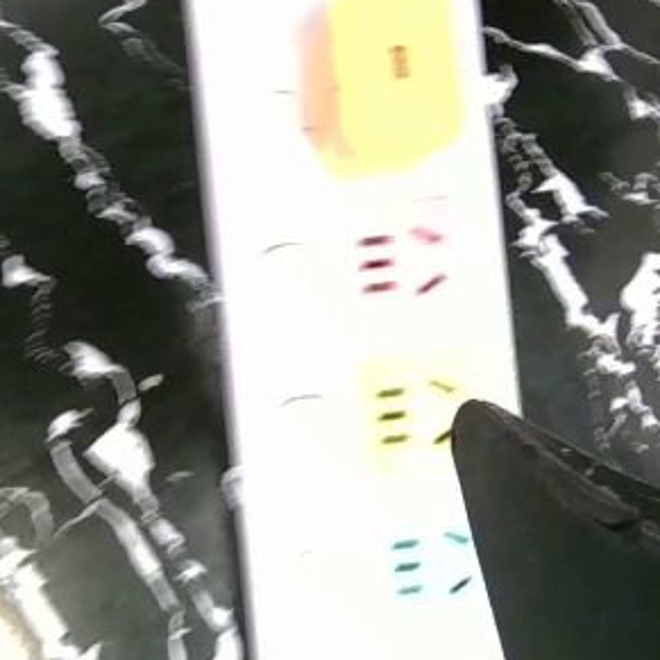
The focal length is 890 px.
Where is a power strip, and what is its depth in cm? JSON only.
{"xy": [352, 187], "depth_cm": 24.0}
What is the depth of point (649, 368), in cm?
27.6
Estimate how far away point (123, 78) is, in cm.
26.8
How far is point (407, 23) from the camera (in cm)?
20.0
